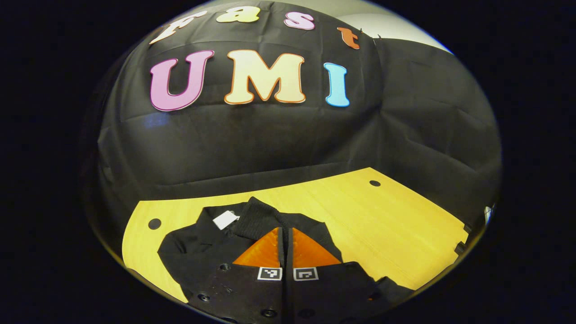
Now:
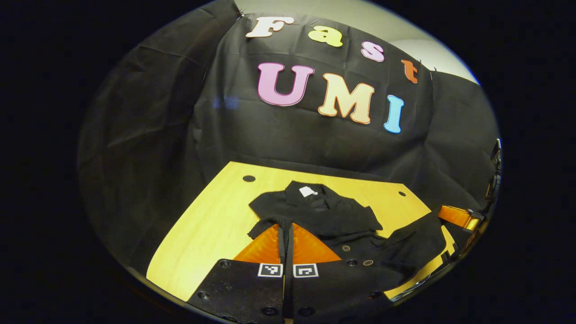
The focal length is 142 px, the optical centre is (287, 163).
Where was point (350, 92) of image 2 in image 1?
[269, 66]
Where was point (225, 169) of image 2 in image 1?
[133, 214]
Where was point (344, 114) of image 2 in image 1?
[264, 96]
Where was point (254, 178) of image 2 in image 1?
[159, 221]
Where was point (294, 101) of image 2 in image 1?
[193, 97]
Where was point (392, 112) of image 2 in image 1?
[333, 82]
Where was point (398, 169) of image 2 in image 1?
[358, 150]
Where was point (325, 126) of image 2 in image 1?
[242, 119]
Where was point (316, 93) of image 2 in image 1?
[219, 79]
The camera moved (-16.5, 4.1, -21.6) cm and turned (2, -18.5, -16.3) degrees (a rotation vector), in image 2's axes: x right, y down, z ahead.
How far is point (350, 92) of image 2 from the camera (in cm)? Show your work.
In image 1: (269, 66)
Lens distortion: too large to triangulate
Depth ≈ 67.1 cm
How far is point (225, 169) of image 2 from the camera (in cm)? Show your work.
In image 1: (133, 214)
Lens distortion: too large to triangulate
Depth ≈ 56.2 cm
